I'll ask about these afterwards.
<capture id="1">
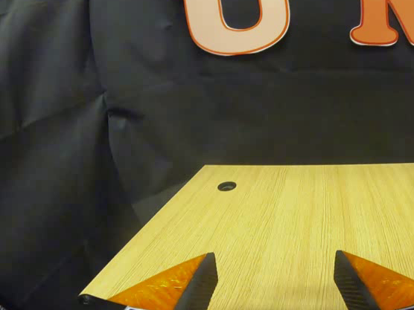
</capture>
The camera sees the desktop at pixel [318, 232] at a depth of 0.389 m.
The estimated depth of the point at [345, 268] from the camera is 0.108 m.
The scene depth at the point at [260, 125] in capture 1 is 0.643 m.
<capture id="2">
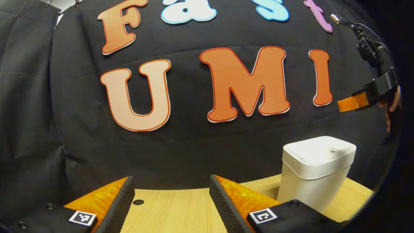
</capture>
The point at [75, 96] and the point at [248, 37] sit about 0.790 m from each other.
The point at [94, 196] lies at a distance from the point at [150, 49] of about 0.574 m.
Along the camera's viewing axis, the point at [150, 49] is 0.505 m out.
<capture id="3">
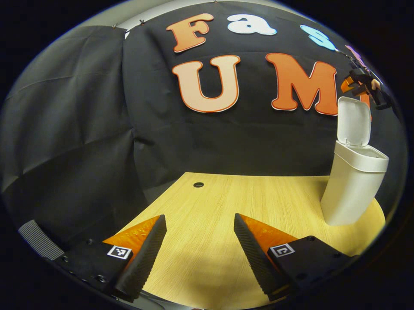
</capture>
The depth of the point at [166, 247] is 0.292 m.
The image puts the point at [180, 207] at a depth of 0.482 m.
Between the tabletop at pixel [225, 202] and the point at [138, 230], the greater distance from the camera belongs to the tabletop at pixel [225, 202].
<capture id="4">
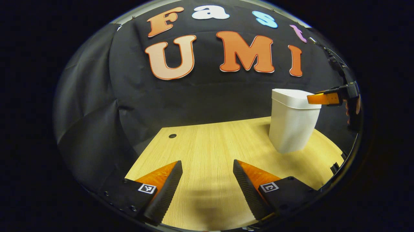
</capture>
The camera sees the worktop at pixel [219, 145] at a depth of 0.482 m.
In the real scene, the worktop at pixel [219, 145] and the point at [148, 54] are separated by 0.768 m, point to point.
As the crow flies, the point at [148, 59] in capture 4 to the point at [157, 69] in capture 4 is 0.123 m.
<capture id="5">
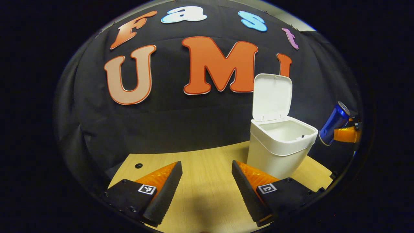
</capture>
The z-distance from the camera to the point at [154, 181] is 0.082 m.
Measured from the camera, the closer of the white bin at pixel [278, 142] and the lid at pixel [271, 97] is the white bin.
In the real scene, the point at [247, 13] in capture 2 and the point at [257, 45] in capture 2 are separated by 0.165 m, point to point.
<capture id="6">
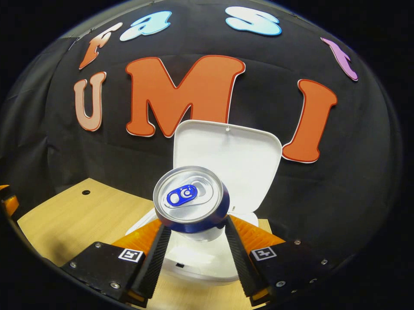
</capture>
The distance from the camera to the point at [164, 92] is 0.326 m.
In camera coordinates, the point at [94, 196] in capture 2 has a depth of 0.077 m.
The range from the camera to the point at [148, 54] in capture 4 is 0.480 m.
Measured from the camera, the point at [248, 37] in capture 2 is 0.498 m away.
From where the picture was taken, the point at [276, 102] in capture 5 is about 0.351 m away.
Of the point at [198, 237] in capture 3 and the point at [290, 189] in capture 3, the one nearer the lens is the point at [198, 237] in capture 3.
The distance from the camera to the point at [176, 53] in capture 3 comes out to 0.559 m.
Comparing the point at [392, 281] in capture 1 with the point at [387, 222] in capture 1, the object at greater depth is the point at [387, 222] in capture 1.
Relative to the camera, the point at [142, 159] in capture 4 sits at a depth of 0.404 m.
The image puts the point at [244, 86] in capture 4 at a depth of 0.573 m.
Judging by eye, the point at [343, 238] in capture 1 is 0.353 m from the camera.
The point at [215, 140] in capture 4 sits 0.522 m from the camera.
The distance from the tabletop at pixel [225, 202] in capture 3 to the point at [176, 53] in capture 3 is 0.894 m.
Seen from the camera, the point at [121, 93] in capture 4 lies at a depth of 0.505 m.
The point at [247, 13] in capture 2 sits 0.477 m from the camera.
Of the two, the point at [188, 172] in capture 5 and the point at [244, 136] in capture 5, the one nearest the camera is the point at [188, 172] in capture 5.
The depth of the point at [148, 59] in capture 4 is 0.499 m.
